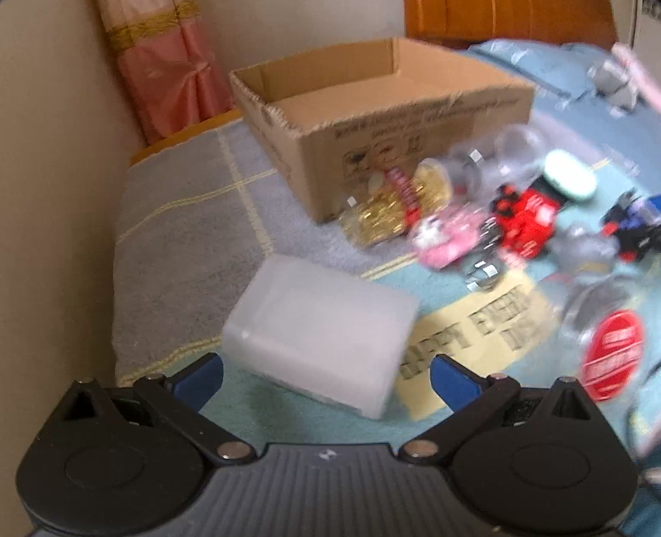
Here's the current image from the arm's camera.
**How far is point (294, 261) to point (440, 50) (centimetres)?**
34.3 centimetres.

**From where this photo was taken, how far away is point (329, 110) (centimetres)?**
33.2 centimetres.

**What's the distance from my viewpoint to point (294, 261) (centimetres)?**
16.1 centimetres.

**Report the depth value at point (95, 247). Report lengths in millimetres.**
309 millimetres.

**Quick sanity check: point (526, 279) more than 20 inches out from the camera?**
No.

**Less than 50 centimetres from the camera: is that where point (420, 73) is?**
Yes.

